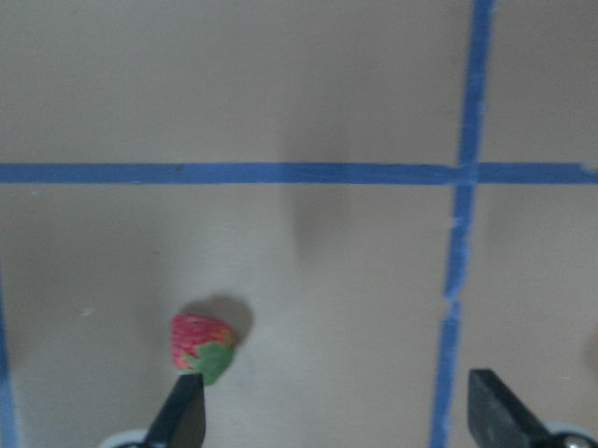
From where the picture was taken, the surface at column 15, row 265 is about 221mm away.
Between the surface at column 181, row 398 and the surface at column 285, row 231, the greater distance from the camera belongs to the surface at column 285, row 231.
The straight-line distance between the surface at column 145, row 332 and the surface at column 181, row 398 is 108mm.
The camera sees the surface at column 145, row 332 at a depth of 225mm.
